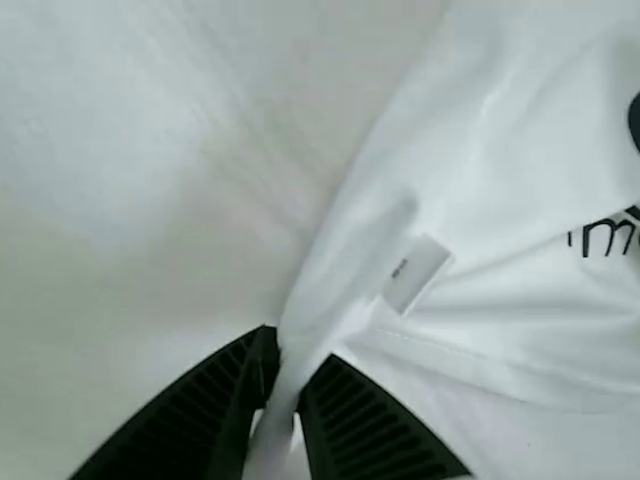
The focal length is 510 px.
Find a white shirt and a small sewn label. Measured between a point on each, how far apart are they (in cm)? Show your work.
White shirt: pixel (491, 148), depth ≈ 15.1 cm
Small sewn label: pixel (414, 271), depth ≈ 15.3 cm
Offset across the image ≈ 4.2 cm
Depth offset = 15.3 − 15.1 = 0.2 cm
Distance = √(offset across the image² + depth offset²) = √(4.2² + 0.2²) = 4.2 cm
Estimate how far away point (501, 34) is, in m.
0.139
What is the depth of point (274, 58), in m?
0.151
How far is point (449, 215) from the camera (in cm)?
15.4
